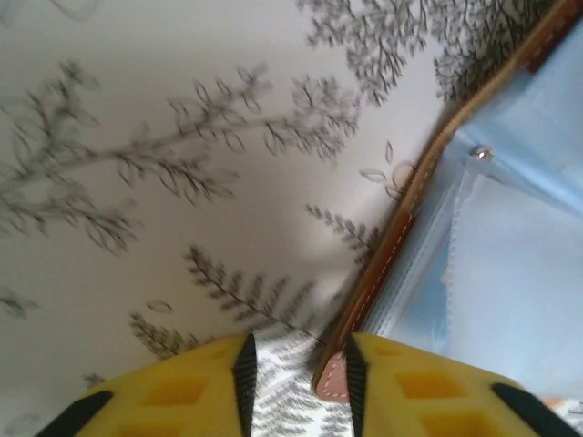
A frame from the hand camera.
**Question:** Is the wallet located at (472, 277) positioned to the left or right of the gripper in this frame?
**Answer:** right

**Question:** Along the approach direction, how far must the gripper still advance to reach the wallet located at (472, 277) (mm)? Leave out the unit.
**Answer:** 20

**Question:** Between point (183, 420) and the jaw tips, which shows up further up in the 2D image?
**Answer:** the jaw tips

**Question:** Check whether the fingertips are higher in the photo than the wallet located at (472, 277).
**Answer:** no

